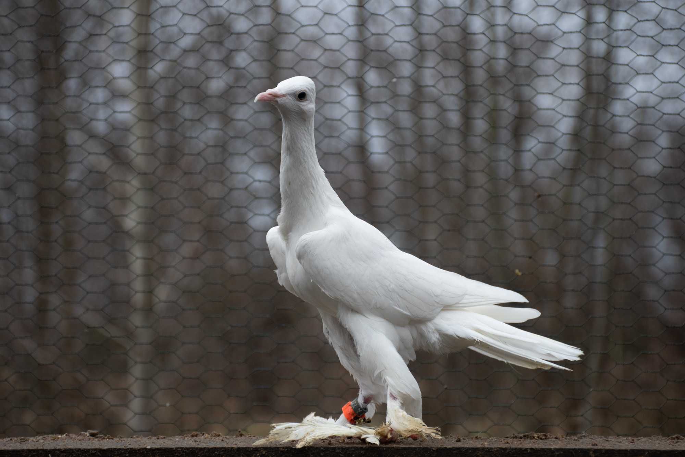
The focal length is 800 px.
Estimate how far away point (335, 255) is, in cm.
67.3
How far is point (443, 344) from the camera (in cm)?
71.0
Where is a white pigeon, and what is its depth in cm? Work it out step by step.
Pixel: (378, 293)
Edges: (254, 101), (435, 433)
Size in the image = √((435 - 254)² + (433 - 101)²) = 378 px
Physical size ≈ 33.0 cm
Distance from the camera = focal length × physical size / size in the image = 800 × 33.0 / 378 = 69.8 cm
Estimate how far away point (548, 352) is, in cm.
67.8
